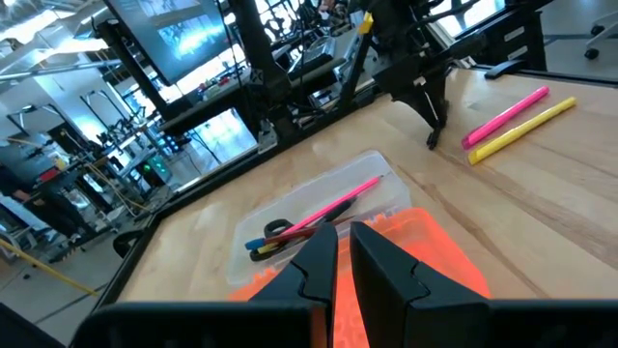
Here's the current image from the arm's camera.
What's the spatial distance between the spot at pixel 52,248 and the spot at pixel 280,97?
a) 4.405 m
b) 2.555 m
a)
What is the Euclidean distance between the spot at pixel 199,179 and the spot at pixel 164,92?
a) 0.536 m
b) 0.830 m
a)
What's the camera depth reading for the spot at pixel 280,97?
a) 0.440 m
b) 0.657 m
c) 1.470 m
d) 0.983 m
b)
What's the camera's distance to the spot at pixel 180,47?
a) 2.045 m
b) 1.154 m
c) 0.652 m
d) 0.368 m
b)
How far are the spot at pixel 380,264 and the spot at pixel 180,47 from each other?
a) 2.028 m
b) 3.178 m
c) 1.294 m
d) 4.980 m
c)
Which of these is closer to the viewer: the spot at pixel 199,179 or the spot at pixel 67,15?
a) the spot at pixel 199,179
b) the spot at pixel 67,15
a)
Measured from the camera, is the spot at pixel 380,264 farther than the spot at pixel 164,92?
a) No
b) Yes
a)
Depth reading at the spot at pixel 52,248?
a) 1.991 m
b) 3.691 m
b)
